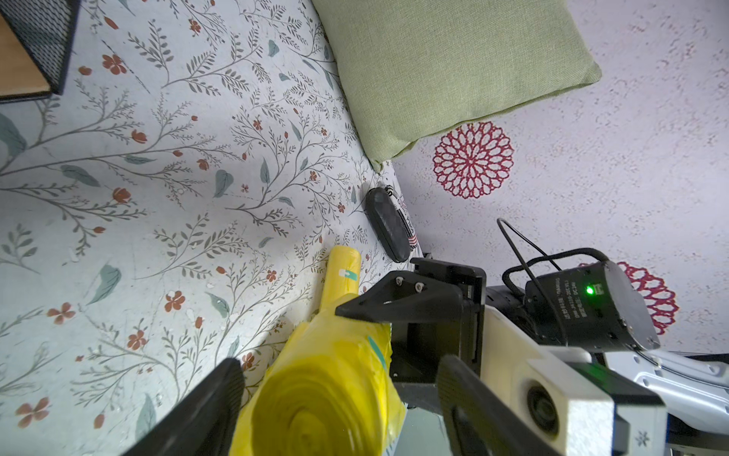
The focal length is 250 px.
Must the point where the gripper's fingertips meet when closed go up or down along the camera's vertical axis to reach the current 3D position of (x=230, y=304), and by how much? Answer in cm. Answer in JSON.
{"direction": "down", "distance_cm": 2.3}

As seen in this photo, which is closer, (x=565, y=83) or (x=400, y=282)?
(x=400, y=282)

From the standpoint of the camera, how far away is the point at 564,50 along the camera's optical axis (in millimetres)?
390

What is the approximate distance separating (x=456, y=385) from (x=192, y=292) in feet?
0.77

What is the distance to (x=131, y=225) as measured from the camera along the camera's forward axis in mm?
207

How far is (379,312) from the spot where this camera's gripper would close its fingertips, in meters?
0.06

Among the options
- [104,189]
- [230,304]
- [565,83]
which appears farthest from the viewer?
[565,83]

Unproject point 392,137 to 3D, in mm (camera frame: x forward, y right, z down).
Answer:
(492, 88, -160)

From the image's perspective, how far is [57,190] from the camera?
178mm

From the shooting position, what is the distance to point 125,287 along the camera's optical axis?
19.9cm

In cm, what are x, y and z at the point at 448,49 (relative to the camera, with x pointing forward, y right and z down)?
(40.3, 16.2, -26.1)

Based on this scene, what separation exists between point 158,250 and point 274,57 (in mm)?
290

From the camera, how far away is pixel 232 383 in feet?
0.28

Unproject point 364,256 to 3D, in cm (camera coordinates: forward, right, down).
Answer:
(45.7, 3.1, 5.1)

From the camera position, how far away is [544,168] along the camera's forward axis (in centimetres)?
52.4

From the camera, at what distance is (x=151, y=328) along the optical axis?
20.7 centimetres

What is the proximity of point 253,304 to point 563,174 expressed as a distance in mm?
615

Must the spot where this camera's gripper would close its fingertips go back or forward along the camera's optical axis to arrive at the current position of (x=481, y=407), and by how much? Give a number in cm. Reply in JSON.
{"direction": "back", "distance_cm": 2.7}

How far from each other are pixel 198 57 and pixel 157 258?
0.20 metres

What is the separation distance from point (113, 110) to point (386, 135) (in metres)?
0.40

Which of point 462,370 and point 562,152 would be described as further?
point 562,152

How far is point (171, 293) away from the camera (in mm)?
222

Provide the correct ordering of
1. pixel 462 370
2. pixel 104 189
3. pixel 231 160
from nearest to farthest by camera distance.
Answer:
pixel 462 370
pixel 104 189
pixel 231 160

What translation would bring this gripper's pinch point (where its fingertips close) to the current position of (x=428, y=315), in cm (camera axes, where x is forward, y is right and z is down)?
(6.1, 5.0, 0.1)

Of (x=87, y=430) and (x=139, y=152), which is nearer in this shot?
(x=87, y=430)

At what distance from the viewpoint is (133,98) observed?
222 millimetres

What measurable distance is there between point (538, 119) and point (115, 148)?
2.133 ft
